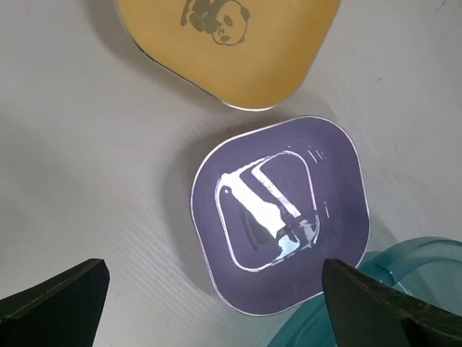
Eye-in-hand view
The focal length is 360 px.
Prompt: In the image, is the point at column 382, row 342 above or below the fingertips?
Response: below

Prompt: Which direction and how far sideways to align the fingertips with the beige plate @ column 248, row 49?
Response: 2.3 centimetres to the right

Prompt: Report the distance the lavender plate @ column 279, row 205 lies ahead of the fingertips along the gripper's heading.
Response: about 12.9 centimetres

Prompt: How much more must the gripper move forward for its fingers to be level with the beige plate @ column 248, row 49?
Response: about 19.6 centimetres

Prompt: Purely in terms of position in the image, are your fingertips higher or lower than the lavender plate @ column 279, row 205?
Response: lower

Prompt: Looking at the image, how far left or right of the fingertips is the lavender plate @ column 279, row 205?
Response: 5.1 centimetres to the right

